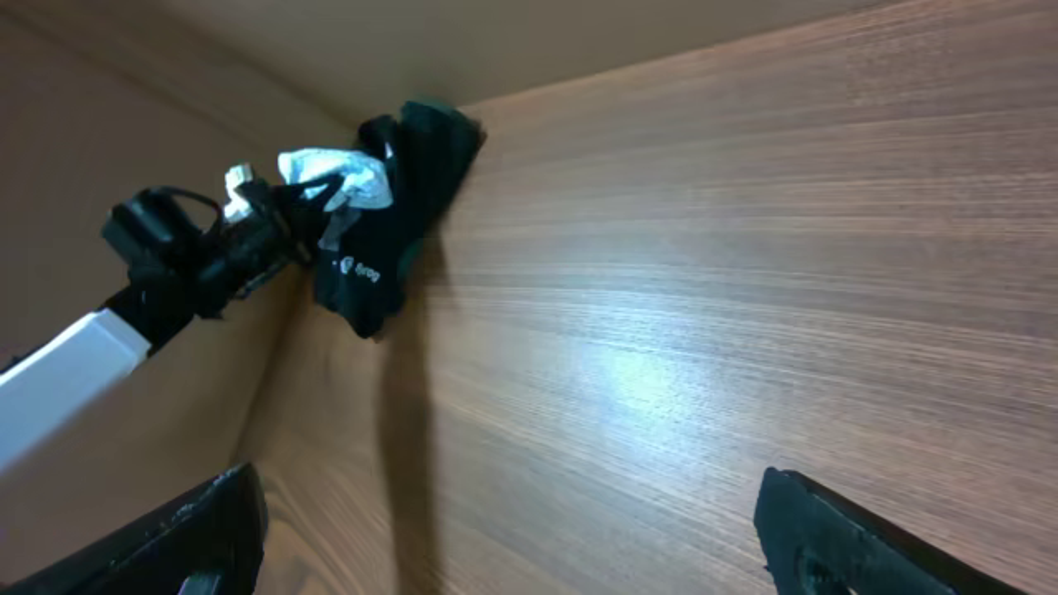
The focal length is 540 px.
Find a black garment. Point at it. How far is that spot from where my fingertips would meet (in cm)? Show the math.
Where the fingertips would meet: at (522, 492), depth: about 9.5 cm
Black garment: at (424, 146), depth: about 64.9 cm
Forward = object depth - fingertip depth = 64.9 - 9.5 = 55.4 cm
Right of the fingertips: about -12.1 cm
Down from the fingertips: about -21.6 cm
Straight-line distance = sqrt(forward^2 + right^2 + down^2) = sqrt(55.4^2 + (-12.1)^2 + (-21.6)^2) = 60.7 cm
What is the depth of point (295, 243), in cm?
56.7
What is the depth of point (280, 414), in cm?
78.2
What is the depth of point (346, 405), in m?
0.67
